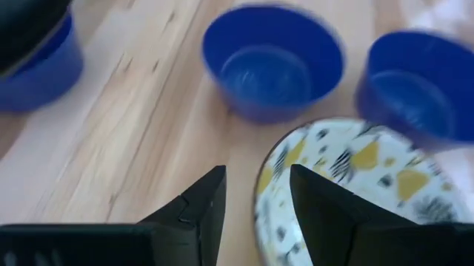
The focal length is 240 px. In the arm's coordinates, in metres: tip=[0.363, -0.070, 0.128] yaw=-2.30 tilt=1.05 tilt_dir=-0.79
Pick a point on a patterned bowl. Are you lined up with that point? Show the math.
Patterned bowl: at (351, 150)
Where the gripper would land if lowered vertically: (253, 200)
Error right in the picture ≈ 0.073 m
Error up in the picture ≈ 0.045 m
Picture right, in the arm's axes = (cos(yaw), sin(yaw)) = (cos(-2.30), sin(-2.30)) = (-0.666, -0.746)
Picture up, in the arm's axes = (-sin(yaw), cos(yaw)) = (0.746, -0.666)
Move = error right × picture right + error up × picture up = 0.073 × (-0.666, -0.746) + 0.045 × (0.746, -0.666) = (-0.015, -0.084) m
Target = tip + move = (0.363, -0.070) + (-0.015, -0.084) = (0.348, -0.154) m
Length of the move = √((-0.015)² + (-0.084)²) = 0.085 m
Lined up (within 0.02 m)? 0.085 ≥ 0.02, so no
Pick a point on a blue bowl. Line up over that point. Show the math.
Blue bowl: at (272, 55)
Where the gripper would land if lowered vertically: (253, 200)
Error right in the picture ≈ 0.030 m
Error up in the picture ≈ 0.176 m
Picture right, in the arm's axes = (cos(yaw), sin(yaw)) = (cos(-2.30), sin(-2.30)) = (-0.666, -0.746)
Picture up, in the arm's axes = (-sin(yaw), cos(yaw)) = (0.746, -0.666)
Move = error right × picture right + error up × picture up = 0.030 × (-0.666, -0.746) + 0.176 × (0.746, -0.666) = (0.111, -0.140) m
Target = tip + move = (0.363, -0.070) + (0.111, -0.140) = (0.474, -0.210) m
Length of the move = √(0.111² + (-0.140)²) = 0.179 m
Lined up to begin with (within 0.02 m)? 0.179 ≥ 0.02, so no
